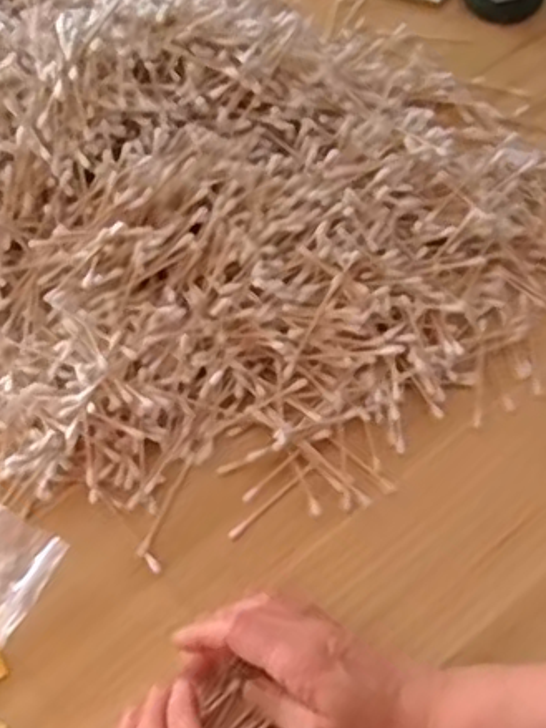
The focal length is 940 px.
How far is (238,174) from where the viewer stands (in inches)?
22.91

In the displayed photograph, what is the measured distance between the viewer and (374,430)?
55.2 centimetres

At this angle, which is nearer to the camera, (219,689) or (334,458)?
(219,689)

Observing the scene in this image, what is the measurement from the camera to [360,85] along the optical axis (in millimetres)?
659

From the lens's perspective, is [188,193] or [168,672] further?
[188,193]

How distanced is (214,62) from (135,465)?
0.868 ft

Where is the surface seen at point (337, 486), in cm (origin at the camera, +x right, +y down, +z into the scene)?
(3.6, 7.0, 53.9)

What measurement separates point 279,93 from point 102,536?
30.4cm

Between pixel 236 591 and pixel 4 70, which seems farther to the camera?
pixel 4 70

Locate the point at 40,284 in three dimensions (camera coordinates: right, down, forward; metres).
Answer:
(-0.143, -0.049, 0.572)

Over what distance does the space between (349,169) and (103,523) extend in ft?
0.853

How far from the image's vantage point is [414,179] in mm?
612

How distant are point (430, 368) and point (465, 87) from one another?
0.216 m

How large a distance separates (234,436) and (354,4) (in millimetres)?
363

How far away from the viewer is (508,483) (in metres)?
0.538

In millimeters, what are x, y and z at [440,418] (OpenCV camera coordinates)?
(96, 32, 554)

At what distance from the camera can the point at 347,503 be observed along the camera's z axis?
535mm

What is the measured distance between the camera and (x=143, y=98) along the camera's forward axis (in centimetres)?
58.7

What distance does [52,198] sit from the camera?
22.60 inches

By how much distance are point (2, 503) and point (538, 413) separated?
315mm

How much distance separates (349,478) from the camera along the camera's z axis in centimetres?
54.0
